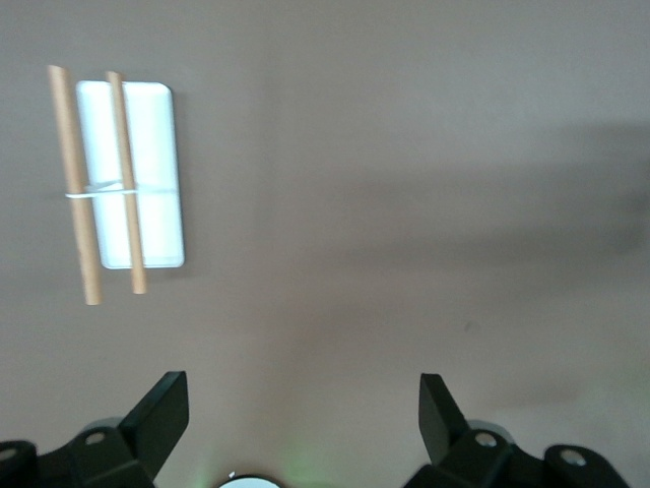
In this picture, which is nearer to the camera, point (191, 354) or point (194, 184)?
point (194, 184)

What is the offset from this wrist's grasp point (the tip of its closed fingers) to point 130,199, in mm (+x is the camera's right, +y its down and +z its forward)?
(-205, -115, 262)

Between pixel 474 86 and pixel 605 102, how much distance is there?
218mm

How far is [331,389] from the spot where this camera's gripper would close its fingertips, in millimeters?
512

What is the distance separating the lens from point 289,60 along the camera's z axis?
0.516 meters

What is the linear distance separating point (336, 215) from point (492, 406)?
45.7cm

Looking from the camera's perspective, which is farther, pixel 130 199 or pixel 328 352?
pixel 328 352

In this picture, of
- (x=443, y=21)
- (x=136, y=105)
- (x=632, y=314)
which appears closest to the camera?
(x=136, y=105)

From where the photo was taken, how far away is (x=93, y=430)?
0.111 meters

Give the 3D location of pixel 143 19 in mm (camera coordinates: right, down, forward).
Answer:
(-227, -281, 480)

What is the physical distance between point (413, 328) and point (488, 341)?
0.139m

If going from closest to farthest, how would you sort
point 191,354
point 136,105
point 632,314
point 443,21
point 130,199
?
point 130,199, point 136,105, point 443,21, point 191,354, point 632,314

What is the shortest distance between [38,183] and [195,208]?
199 millimetres

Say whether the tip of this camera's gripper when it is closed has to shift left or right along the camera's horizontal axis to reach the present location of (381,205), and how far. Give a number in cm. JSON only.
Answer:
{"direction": "right", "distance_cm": 8.9}

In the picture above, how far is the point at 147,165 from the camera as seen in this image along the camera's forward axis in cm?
51.2

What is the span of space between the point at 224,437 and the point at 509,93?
69.3 cm

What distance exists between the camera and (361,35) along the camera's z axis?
0.522 m

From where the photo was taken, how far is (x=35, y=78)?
18.83 inches

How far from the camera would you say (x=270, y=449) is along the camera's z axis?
658 mm

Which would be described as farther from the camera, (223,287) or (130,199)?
(223,287)

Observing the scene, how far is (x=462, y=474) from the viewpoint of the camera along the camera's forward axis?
9.3 cm

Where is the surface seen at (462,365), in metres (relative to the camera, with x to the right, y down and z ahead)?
(0.231, 0.201, 0.675)

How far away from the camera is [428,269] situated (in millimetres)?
621

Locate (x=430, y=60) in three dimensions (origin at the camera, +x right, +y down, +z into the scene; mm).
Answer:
(141, -261, 543)

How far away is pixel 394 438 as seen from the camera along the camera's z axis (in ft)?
2.265

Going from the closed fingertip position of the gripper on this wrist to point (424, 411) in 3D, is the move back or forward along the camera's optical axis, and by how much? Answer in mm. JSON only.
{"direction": "back", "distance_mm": 20}

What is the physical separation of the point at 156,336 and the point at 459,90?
0.567 meters
